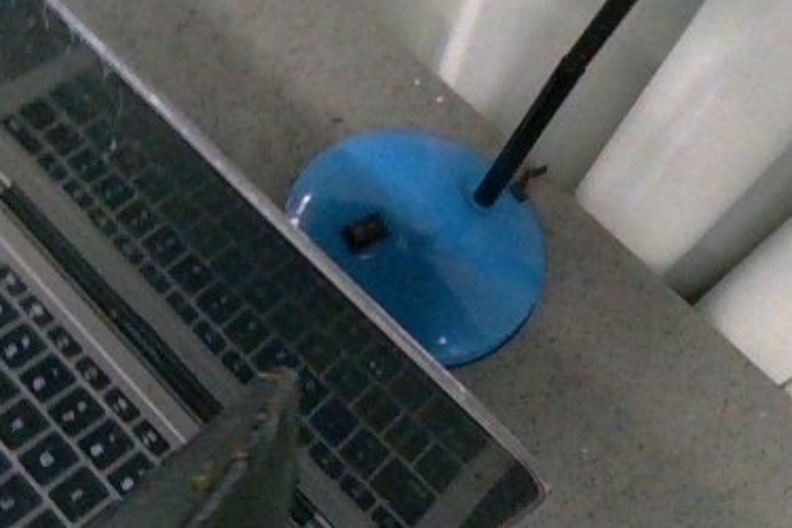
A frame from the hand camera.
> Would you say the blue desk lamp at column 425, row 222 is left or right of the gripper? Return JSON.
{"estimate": "left"}
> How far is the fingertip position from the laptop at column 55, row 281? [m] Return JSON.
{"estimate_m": 0.329}
